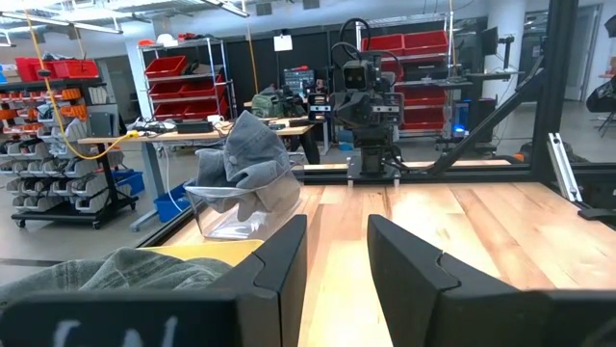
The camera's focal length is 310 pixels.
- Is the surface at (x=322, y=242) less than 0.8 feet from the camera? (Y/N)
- N
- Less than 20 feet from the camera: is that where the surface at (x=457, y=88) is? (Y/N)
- Y
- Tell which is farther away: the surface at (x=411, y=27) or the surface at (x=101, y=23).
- the surface at (x=101, y=23)
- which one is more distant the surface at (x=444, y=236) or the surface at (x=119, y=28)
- the surface at (x=119, y=28)
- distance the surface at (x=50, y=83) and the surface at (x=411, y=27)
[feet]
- roughly 12.1 feet
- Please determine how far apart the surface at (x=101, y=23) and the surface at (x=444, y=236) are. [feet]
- roughly 18.5 feet
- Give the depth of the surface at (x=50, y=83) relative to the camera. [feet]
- roughly 8.0 feet
